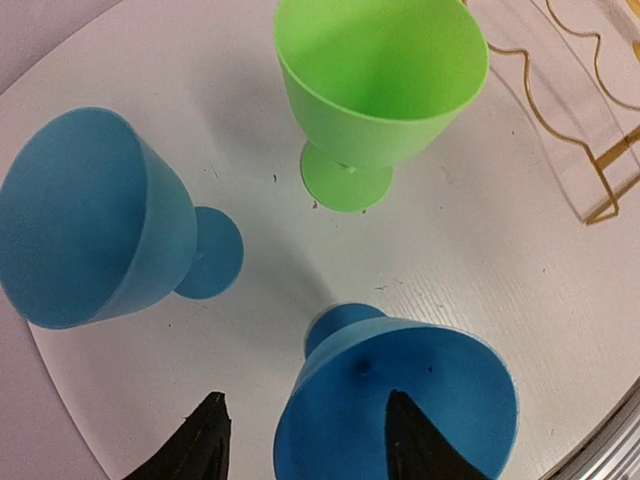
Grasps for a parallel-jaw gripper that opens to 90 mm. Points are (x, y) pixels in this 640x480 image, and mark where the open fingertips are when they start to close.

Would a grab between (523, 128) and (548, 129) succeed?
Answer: No

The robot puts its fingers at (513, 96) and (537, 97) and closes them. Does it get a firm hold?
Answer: Yes

